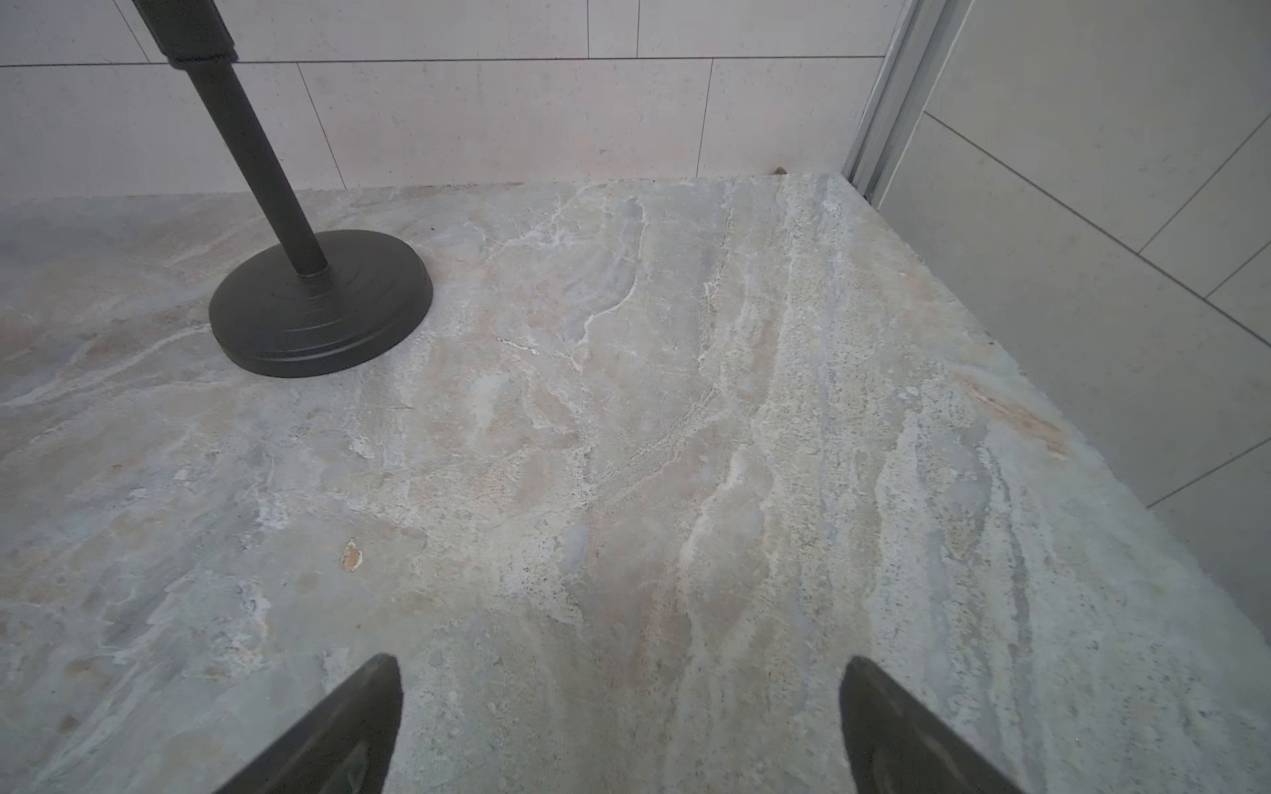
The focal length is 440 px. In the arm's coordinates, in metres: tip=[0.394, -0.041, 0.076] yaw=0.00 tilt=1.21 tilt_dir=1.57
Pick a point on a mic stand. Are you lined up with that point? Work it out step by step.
Mic stand: at (319, 302)
Going straight down, the gripper lands at: (615, 737)
Gap right in the picture ≈ -0.170 m
Gap up in the picture ≈ 0.186 m
Picture right, in the arm's axes = (cos(yaw), sin(yaw)) = (cos(0.00), sin(0.00)) = (1.000, 0.000)
Picture up, in the arm's axes = (-sin(yaw), cos(yaw)) = (0.000, 1.000)
Move = gap right * picture right + gap up * picture up = -0.170 * (1.000, 0.000) + 0.186 * (0.000, 1.000) = (-0.170, 0.186) m
Target = tip + move = (0.394, -0.041) + (-0.170, 0.186) = (0.224, 0.145) m
Length of the move = sqrt((-0.170)^2 + 0.186^2) = 0.252 m
Lined up (within 0.02 m)? 0.252 >= 0.02, so no
